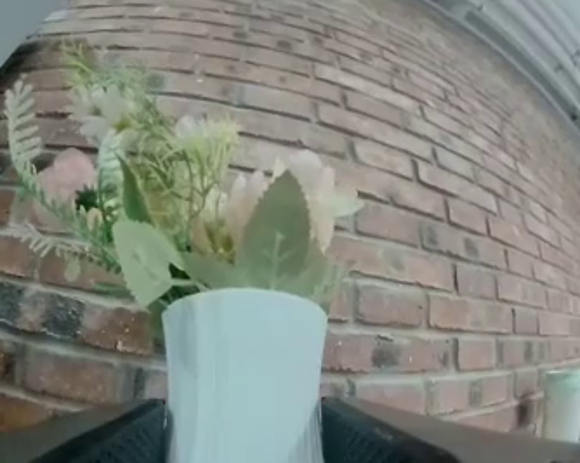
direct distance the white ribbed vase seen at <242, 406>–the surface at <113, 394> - 220 mm
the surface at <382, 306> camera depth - 321 mm
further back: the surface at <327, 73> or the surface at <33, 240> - The surface at <327, 73>
